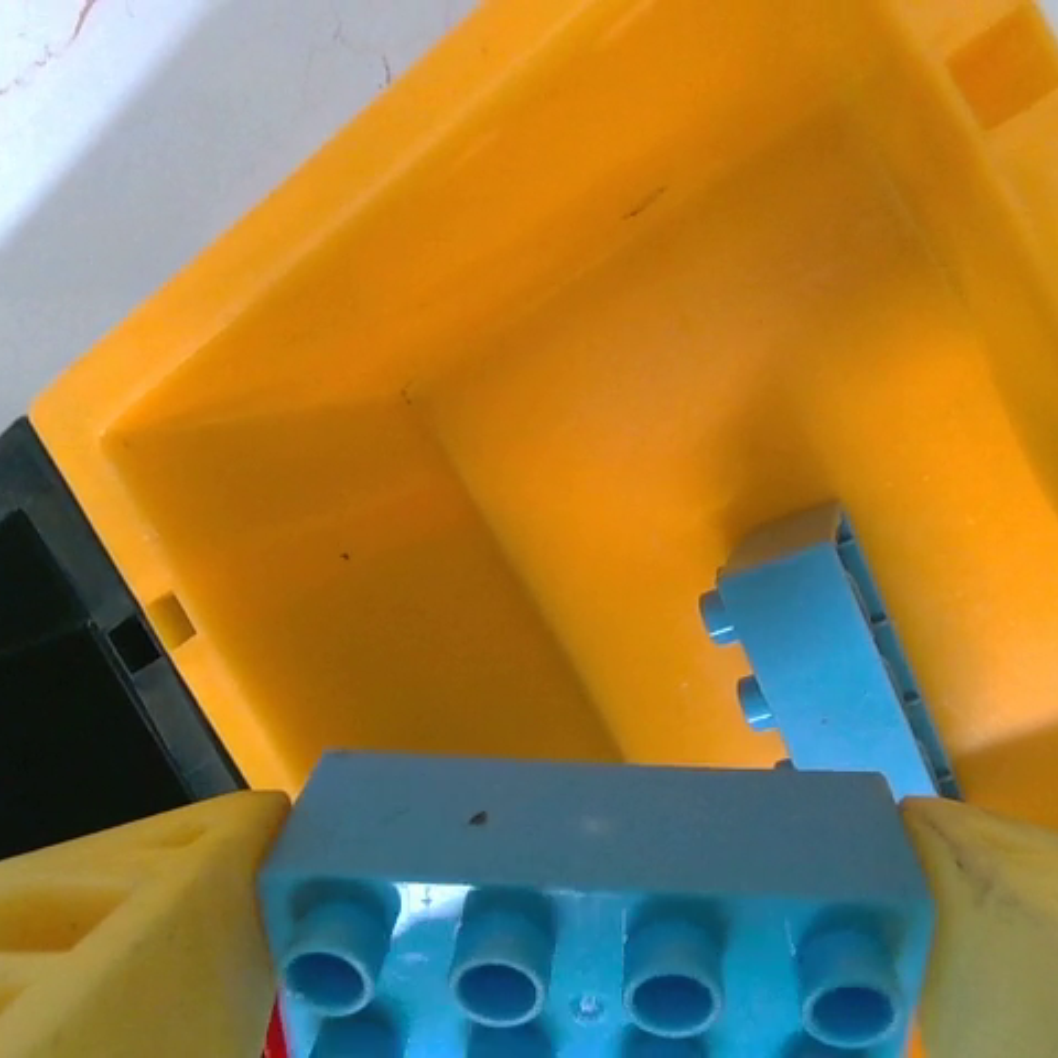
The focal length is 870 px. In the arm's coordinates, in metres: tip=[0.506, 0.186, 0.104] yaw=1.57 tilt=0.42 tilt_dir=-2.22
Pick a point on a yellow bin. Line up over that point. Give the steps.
Yellow bin: at (543, 331)
Going straight down, the gripper lands at: (594, 838)
Offset right in the picture ≈ -0.039 m
Offset up in the picture ≈ 0.055 m
Picture right, in the arm's axes = (cos(yaw), sin(yaw)) = (cos(1.57), sin(1.57)) = (0.001, 1.000)
Picture up, in the arm's axes = (-sin(yaw), cos(yaw)) = (-1.000, 0.001)
Move = offset right × picture right + offset up × picture up = -0.039 × (0.001, 1.000) + 0.055 × (-1.000, 0.001) = (-0.055, -0.039) m
Target = tip + move = (0.506, 0.186) + (-0.055, -0.039) = (0.451, 0.147) m
Length of the move = √((-0.055)² + (-0.039)²) = 0.067 m
Lined up already (within 0.02 m)? 0.067 ≥ 0.02, so no
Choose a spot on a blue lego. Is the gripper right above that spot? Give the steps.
Blue lego: at (596, 871)
Going straight down, the gripper lands at: (594, 838)
Offset right in the picture ≈ 0.005 m
Offset up in the picture ≈ 0.006 m (measured in the arm's xy plane; from this camera angle, the point appears below the landing spot)
Picture right, in the arm's axes = (cos(yaw), sin(yaw)) = (cos(1.57), sin(1.57)) = (0.001, 1.000)
Picture up, in the arm's axes = (-sin(yaw), cos(yaw)) = (-1.000, 0.001)
Move = offset right × picture right + offset up × picture up = 0.005 × (0.001, 1.000) + 0.006 × (-1.000, 0.001) = (-0.006, 0.005) m
Target = tip + move = (0.506, 0.186) + (-0.006, 0.005) = (0.500, 0.191) m
Length of the move = √((-0.006)² + 0.005²) = 0.008 m
Lined up (within 0.02 m)? 0.008 < 0.02, so yes
